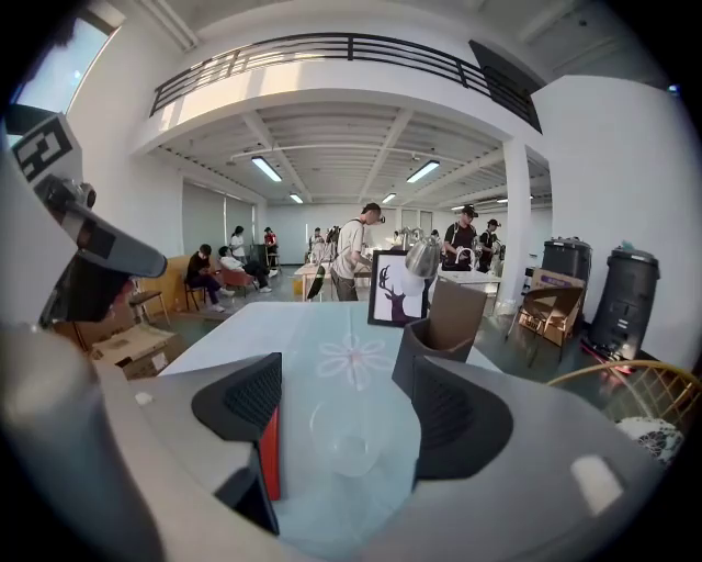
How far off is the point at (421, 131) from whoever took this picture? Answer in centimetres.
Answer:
It's roughly 187.5cm from the lens.
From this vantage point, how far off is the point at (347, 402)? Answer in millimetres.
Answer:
Looks like 202mm.
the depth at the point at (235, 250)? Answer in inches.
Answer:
It's about 133.3in away.
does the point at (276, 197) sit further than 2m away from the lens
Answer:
yes
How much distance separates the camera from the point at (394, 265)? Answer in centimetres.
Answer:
Around 43.0cm.
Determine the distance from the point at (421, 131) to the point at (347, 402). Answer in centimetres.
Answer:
Estimated: 304.9cm.
